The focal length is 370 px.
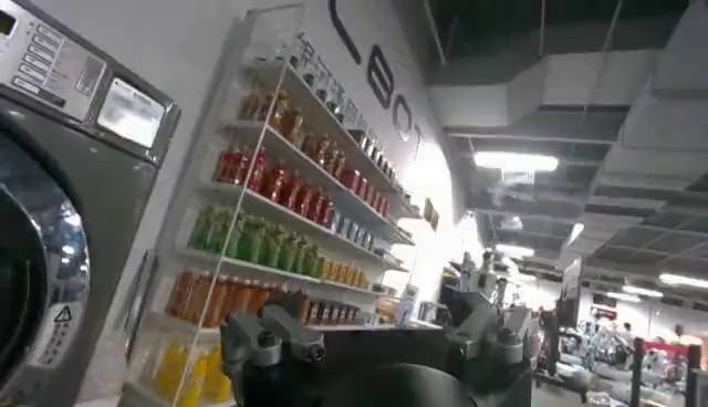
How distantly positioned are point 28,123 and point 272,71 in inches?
53.55

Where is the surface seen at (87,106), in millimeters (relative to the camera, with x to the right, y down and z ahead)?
(-432, -166, 579)

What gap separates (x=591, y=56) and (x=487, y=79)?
1105 mm

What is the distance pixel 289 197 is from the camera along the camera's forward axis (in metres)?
2.159

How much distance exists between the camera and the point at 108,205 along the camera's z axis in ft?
2.117

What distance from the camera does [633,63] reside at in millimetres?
3669

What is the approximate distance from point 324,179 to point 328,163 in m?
0.134

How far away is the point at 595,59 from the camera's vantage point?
12.478 ft

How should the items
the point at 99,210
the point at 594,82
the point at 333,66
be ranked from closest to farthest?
the point at 99,210, the point at 333,66, the point at 594,82

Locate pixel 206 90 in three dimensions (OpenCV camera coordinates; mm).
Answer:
(-749, -593, 1794)

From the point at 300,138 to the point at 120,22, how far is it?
0.960 meters

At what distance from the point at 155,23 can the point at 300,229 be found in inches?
50.37

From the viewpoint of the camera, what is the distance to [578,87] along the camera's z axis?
433.8 centimetres

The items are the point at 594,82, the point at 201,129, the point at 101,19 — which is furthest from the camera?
the point at 594,82

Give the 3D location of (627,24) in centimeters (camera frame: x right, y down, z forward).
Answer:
(268.2, -184.8, 360.7)

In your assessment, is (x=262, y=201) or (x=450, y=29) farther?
(x=450, y=29)

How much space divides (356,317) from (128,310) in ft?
6.921

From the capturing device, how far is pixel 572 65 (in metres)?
4.019

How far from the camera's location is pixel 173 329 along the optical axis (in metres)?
1.543

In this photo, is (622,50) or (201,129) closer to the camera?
(201,129)

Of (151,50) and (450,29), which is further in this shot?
(450,29)

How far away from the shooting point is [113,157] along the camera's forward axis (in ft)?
2.079

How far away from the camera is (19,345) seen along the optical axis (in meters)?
0.567
